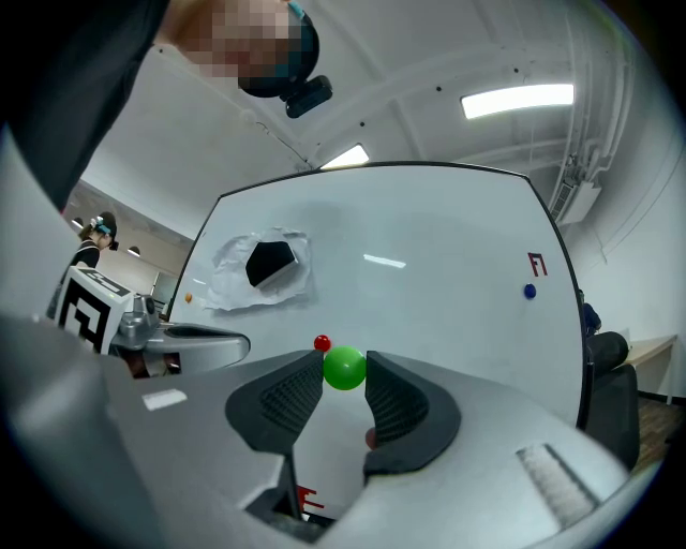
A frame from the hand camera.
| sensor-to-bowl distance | not in view |
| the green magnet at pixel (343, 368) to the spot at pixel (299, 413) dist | 4 centimeters |
